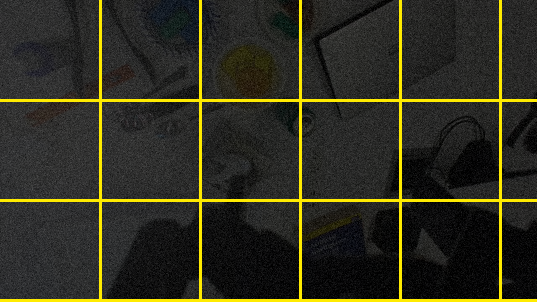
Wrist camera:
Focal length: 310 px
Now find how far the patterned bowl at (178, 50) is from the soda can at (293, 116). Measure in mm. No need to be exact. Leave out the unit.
261
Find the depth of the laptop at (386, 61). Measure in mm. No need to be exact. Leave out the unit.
729
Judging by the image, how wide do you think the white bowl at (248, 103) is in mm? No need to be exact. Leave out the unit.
153
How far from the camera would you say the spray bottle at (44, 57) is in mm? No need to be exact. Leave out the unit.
471
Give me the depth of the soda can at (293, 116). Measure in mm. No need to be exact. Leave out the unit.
636
